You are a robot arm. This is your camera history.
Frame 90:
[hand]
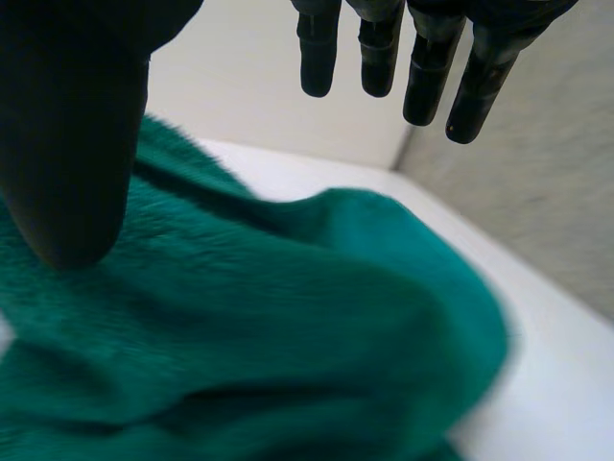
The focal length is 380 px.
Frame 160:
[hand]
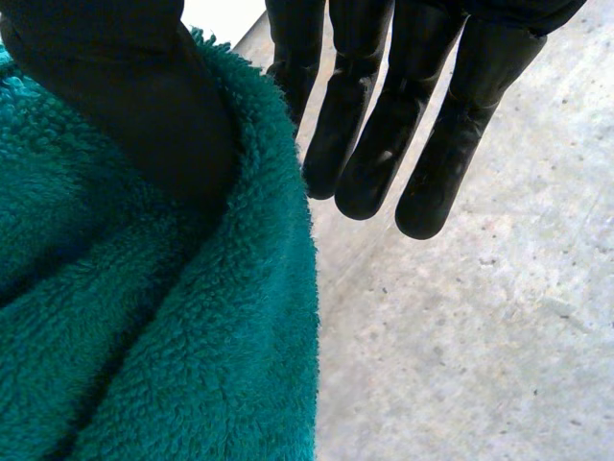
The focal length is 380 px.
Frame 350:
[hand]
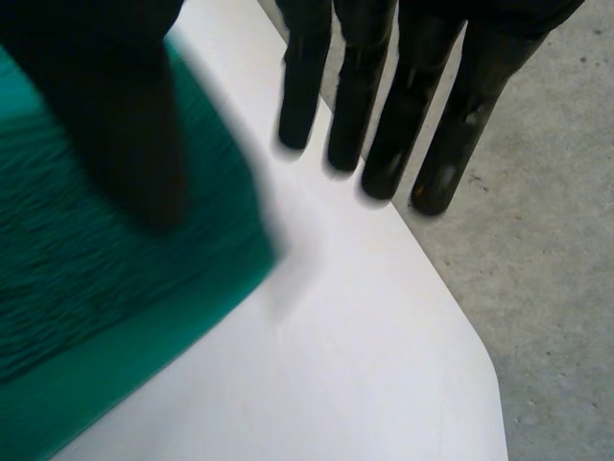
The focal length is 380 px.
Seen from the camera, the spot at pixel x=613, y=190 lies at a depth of 45.6 cm.
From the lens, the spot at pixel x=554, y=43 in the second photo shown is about 67.7 cm away.
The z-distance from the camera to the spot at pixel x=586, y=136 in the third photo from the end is 55.9 cm.
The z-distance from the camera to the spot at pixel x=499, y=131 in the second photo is 67.2 cm.
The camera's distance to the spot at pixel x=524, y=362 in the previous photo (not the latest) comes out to 56.3 cm.
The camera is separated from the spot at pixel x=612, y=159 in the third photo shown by 44.6 cm.
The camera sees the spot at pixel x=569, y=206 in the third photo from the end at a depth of 57.4 cm.
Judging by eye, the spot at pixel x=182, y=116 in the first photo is 67.1 cm from the camera.
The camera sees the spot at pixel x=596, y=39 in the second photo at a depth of 65.5 cm.
